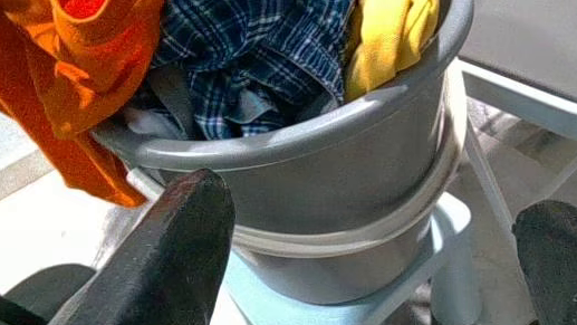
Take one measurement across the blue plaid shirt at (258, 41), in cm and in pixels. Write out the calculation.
True size ≈ 10.7 cm
Edge pixels: (160, 41), (345, 41)
Size in the image = 345 - 160 = 185 px
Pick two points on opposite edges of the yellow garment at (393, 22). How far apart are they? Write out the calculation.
True size ≈ 5.1 cm
Edge pixels: (350, 20), (435, 25)
Size in the image = √((435 - 350)² + (25 - 20)²) = 85 px
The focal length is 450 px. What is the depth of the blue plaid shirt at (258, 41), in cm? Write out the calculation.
Distance from the camera = focal length × true size / size in the image = 450 × 10.7 / 185 = 26.0 cm
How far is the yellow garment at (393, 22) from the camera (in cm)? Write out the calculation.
Distance from the camera = focal length × true size / size in the image = 450 × 5.1 / 85 = 27.0 cm
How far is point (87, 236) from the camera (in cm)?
116.0
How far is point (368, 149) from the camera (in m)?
0.291
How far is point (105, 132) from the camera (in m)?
0.283
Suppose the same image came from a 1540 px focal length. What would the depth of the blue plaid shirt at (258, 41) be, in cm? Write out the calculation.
Distance from the camera = focal length × true size / size in the image = 1540 × 10.7 / 185 = 89.1 cm
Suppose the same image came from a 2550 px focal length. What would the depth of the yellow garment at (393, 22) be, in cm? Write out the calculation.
Distance from the camera = focal length × true size / size in the image = 2550 × 5.1 / 85 = 153.0 cm
